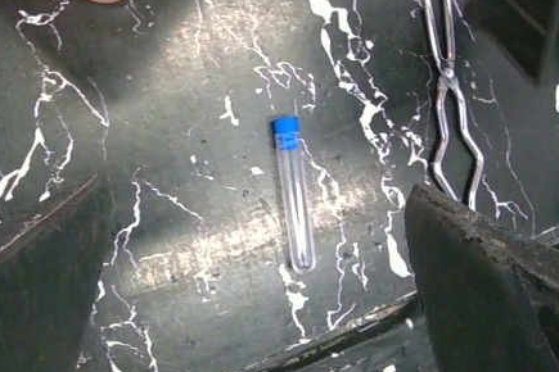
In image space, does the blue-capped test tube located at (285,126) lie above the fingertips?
Yes.
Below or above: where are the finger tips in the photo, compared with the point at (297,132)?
The finger tips appear below the point at (297,132) in the photo.
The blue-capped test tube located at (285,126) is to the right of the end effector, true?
Yes
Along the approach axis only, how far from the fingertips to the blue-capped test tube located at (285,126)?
Close to 108 millimetres.
